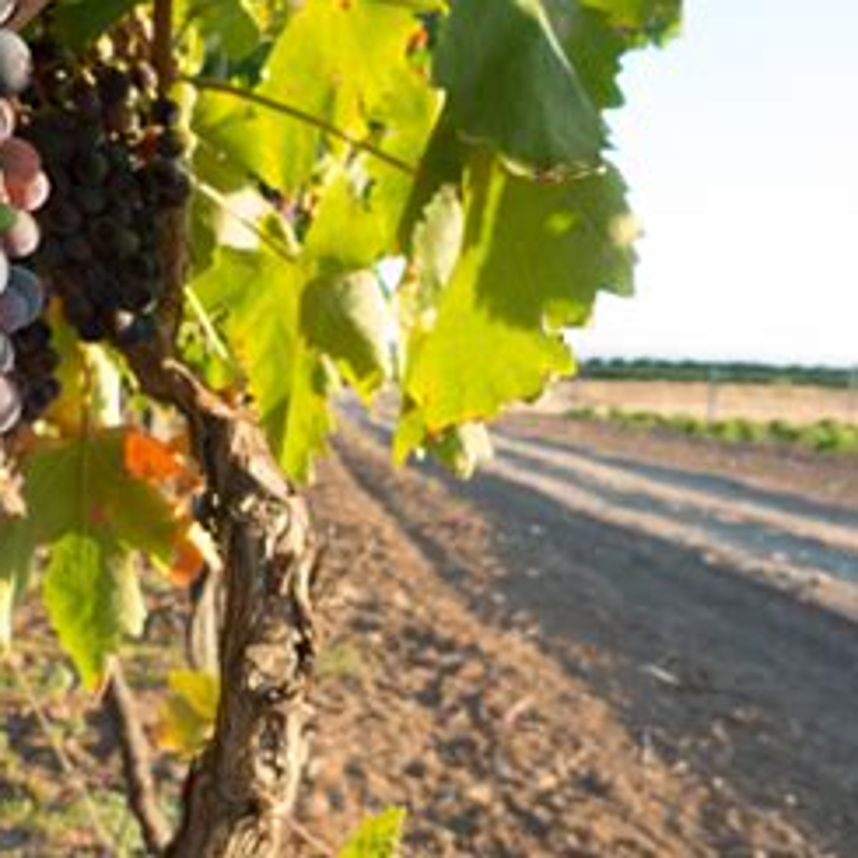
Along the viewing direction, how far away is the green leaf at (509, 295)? 49.5 centimetres
